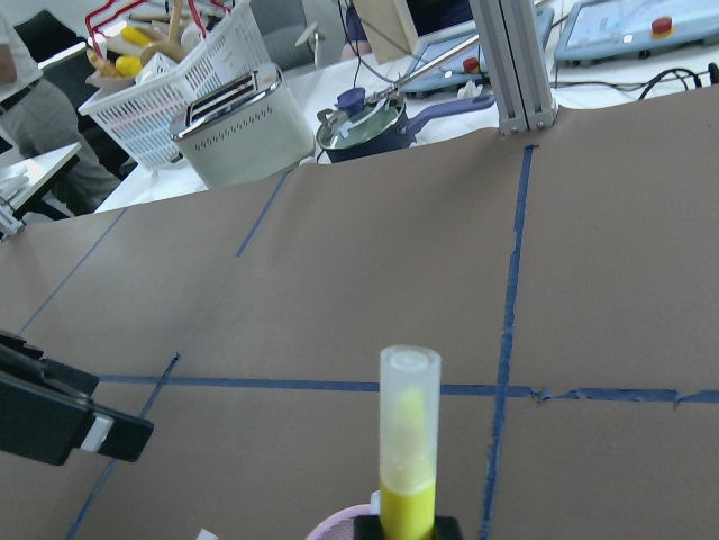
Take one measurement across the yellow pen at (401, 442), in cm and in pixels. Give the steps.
Physical size ≈ 1.5 cm
Opposite edges: (379, 442), (436, 444)
Size in pixels = sqrt((436 - 379)^2 + (444 - 442)^2) = 57 px
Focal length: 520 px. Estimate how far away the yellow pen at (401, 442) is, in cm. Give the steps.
Depth = focal length * physical size / size in pixels = 520 * 1.5 / 57 = 13.7 cm
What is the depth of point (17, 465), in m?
0.62
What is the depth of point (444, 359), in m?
0.47
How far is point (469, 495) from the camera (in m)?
0.38
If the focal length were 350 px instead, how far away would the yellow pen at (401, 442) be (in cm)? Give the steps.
Depth = focal length * physical size / size in pixels = 350 * 1.5 / 57 = 9.2 cm
